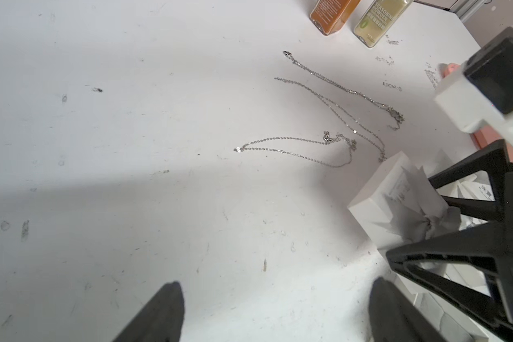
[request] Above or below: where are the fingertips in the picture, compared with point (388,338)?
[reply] above
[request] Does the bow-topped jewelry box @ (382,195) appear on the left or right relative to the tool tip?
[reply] right
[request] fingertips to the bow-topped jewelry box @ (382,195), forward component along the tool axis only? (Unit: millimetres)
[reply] about 101 mm
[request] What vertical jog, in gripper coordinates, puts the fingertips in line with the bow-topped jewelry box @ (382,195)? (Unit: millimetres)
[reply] down 38 mm
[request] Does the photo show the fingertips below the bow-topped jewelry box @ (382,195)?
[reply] yes
